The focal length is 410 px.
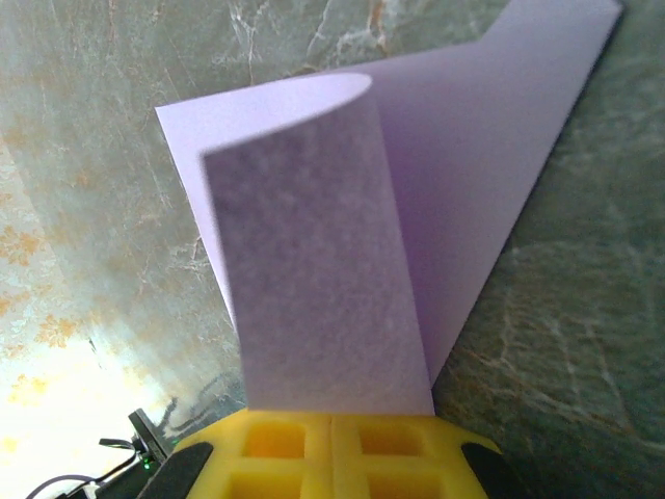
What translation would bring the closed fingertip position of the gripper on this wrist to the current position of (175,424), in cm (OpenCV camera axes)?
(-12.0, 9.7, 20.4)

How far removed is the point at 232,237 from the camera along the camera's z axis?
60mm

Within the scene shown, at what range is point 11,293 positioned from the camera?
574 millimetres

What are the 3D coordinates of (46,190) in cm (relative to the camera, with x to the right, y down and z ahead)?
(-25.9, -4.9, 35.9)

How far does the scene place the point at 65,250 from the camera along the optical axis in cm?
42.1

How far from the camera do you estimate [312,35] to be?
61 mm

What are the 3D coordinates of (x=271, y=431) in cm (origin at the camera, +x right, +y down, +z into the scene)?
(-1.2, 3.3, 7.2)

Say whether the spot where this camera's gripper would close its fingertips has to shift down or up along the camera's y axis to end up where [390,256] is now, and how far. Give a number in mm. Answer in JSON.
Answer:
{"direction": "up", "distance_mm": 34}

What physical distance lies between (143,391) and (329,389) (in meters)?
0.357

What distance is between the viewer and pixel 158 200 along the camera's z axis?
140 millimetres

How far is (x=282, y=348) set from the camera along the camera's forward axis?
0.217 ft

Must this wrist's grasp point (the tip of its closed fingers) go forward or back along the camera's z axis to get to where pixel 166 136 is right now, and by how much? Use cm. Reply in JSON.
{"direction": "forward", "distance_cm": 2.1}

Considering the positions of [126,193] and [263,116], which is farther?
[126,193]

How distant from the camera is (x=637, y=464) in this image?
4.7 cm

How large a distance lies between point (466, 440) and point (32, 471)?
2.703ft

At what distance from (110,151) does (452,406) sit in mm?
160

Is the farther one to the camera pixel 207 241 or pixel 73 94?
pixel 73 94

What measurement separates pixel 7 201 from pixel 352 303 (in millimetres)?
672

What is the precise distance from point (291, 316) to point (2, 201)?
66.4 centimetres

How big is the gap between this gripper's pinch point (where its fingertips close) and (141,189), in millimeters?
109

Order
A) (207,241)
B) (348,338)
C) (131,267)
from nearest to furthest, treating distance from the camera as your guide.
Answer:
(348,338) → (207,241) → (131,267)

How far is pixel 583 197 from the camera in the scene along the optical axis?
41mm

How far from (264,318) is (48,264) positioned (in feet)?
2.214

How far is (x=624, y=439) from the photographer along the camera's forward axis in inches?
1.86

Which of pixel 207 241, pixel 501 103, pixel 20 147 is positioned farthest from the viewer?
pixel 20 147

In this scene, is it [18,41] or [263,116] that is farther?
[18,41]

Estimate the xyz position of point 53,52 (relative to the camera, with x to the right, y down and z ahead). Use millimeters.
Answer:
(-122, -84, 174)
